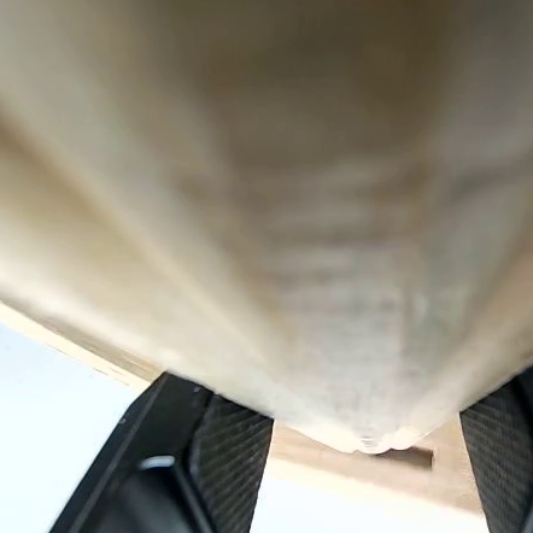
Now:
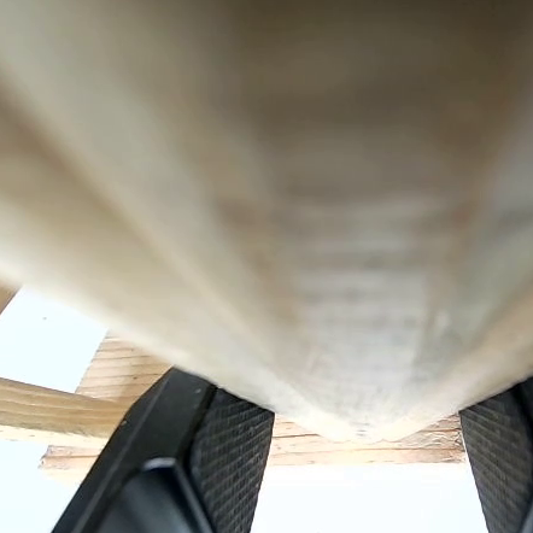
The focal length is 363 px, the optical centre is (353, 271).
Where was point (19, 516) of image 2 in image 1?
out of view
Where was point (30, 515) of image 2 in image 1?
out of view
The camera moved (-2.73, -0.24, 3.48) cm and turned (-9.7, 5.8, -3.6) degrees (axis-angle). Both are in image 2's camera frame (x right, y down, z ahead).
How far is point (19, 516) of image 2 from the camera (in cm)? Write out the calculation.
In image 1: out of view, so can't triangulate
Estimated depth ≈ 20.9 cm
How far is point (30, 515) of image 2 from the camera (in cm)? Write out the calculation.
In image 1: out of view, so can't triangulate
Estimated depth ≈ 20.9 cm
